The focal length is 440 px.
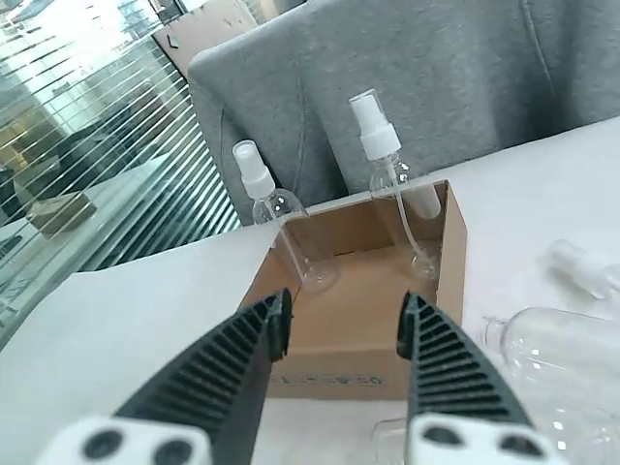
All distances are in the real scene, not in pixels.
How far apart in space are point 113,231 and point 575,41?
2.953 ft

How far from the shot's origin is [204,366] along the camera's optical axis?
0.317 feet

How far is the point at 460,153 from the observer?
47.7 cm

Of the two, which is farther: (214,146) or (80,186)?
(80,186)

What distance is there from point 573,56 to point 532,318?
0.291 meters

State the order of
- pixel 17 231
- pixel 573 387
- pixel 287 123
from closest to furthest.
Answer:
pixel 573 387 < pixel 287 123 < pixel 17 231

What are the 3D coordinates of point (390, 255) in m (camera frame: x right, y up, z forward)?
(0.065, -0.020, 0.391)

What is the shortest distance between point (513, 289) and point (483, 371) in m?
0.248

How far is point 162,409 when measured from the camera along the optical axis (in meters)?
0.084

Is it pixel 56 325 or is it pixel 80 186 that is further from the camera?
pixel 80 186

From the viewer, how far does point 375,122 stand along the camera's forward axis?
29.4cm

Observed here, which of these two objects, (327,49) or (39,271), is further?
(39,271)

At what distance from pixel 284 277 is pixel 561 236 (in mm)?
231

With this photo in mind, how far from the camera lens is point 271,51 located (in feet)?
1.464

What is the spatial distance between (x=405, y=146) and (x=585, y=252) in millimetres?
228

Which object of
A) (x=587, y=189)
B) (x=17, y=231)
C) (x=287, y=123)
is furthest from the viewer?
(x=17, y=231)

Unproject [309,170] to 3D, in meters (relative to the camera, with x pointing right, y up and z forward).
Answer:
(-0.011, 0.078, 0.541)

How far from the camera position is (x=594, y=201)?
0.345 m

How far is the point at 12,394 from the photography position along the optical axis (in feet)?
1.818

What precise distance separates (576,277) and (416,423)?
268mm

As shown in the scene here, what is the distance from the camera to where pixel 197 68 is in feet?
1.604

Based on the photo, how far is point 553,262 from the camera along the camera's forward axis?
0.320 m

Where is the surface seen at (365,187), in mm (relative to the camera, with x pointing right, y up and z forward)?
(56, 54, 520)
